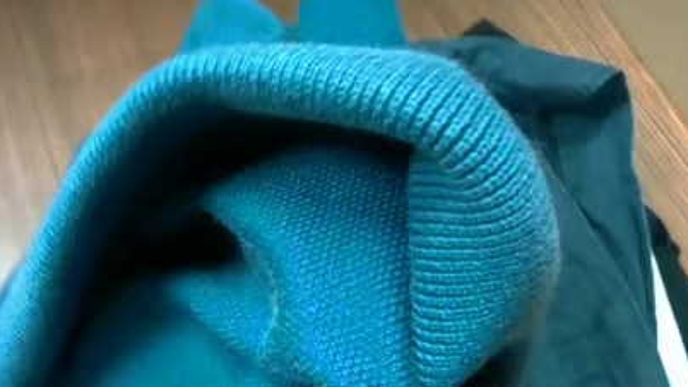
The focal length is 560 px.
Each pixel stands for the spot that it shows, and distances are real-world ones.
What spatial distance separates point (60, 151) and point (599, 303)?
0.32 meters

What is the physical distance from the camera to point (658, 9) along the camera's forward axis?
35.7 cm

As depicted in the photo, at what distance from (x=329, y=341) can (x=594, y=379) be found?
0.581ft

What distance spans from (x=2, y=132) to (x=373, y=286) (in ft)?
1.15

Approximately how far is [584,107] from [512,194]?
21.9cm

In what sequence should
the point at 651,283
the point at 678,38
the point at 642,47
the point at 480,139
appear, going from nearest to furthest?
the point at 480,139, the point at 651,283, the point at 678,38, the point at 642,47

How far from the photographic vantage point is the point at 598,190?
0.886 ft

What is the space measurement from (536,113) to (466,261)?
22.3 cm

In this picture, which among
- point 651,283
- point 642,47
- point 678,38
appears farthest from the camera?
point 642,47

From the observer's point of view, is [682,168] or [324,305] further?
[682,168]

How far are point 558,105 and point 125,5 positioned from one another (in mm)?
307

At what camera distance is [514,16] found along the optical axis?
402 millimetres

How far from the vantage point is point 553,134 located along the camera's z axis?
28.7cm

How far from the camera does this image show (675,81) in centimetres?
36.2

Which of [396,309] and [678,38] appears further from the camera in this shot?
[678,38]

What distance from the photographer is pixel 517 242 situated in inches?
3.18

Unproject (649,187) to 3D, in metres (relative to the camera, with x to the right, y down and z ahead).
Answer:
(0.201, -0.004, 0.344)

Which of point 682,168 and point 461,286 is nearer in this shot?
point 461,286

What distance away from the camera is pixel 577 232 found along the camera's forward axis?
262 millimetres

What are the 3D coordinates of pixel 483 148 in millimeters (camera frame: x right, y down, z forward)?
(20, -7, 79)

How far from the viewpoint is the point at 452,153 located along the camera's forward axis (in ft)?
0.26

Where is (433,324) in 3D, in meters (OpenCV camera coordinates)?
(0.014, 0.020, 0.085)

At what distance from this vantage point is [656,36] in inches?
14.44
